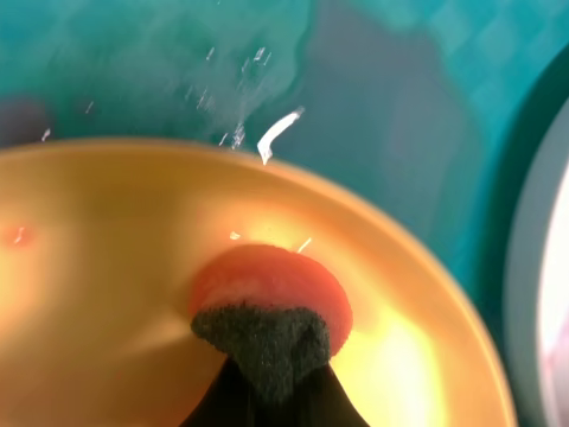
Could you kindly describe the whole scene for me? A large, rounded yellow-orange item fills much of the foreground, with a reddish, rounded shape on it behind a dark, fuzzy-looking tip at the bottom. Behind it is a teal surface with a darker, greyish area and some bright white glints. Part of a pale, curved object shows at the right edge.
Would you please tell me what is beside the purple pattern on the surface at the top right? The patterned surface at the top right is teal rather than purple, and a pale, curved object is beside it.
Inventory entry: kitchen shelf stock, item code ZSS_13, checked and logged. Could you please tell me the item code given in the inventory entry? ZSS_13
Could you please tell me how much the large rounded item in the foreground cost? Can't tell from the photo.
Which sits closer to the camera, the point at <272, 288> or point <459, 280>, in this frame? That's the point at <272, 288>.
